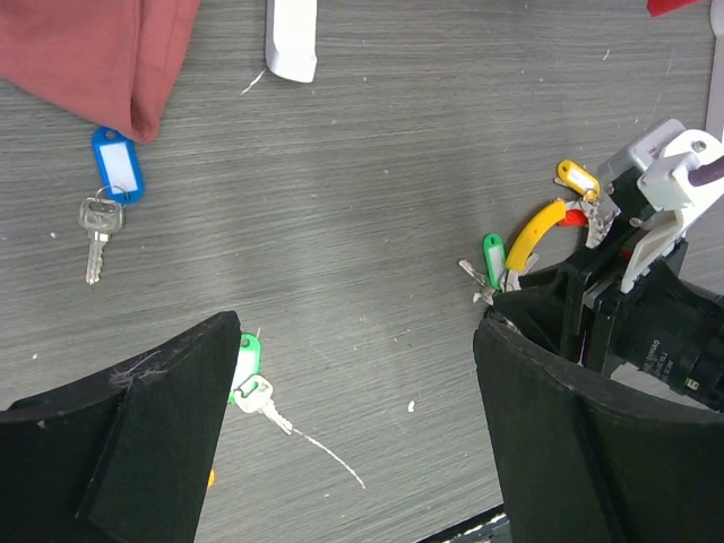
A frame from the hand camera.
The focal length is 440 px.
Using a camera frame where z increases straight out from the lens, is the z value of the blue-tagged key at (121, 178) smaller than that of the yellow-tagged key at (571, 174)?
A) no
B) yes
B
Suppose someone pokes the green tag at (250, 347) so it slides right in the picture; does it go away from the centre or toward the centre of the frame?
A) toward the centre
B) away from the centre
A
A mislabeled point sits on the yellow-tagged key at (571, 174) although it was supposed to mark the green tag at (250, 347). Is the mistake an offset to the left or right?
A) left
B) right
B
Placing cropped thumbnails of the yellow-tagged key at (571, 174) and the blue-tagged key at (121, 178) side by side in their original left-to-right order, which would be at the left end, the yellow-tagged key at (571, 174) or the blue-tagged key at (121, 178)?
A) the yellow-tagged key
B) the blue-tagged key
B
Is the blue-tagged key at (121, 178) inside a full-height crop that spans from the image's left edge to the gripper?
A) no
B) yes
B
